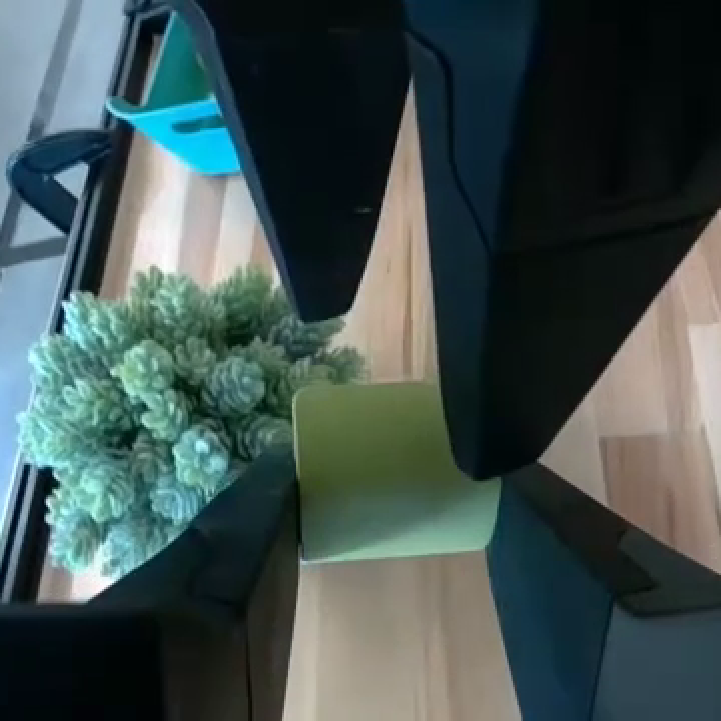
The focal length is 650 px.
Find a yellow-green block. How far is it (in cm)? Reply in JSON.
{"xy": [393, 503], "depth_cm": 9.4}
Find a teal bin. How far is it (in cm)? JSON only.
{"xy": [179, 121], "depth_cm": 40.0}
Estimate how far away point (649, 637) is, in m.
0.056
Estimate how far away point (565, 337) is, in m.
0.069
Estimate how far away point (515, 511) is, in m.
0.084
